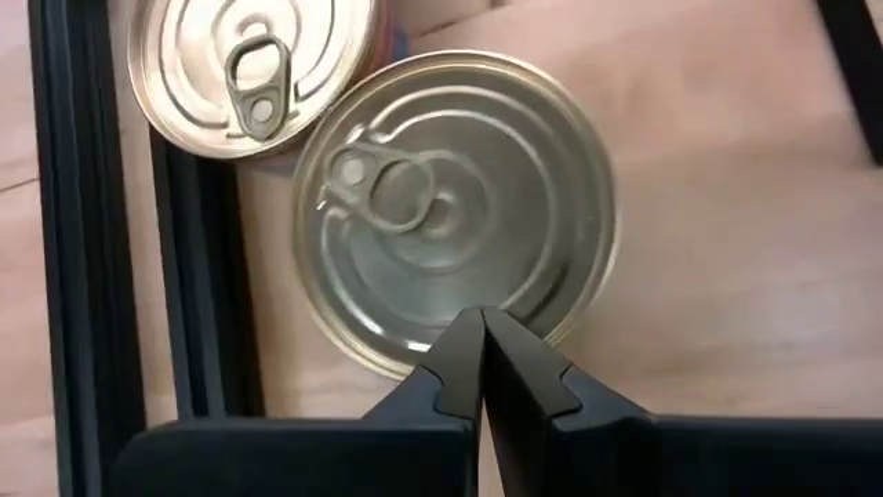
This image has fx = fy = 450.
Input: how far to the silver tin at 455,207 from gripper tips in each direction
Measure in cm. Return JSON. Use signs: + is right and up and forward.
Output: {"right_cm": -0.7, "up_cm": 2.3, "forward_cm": 3.2}
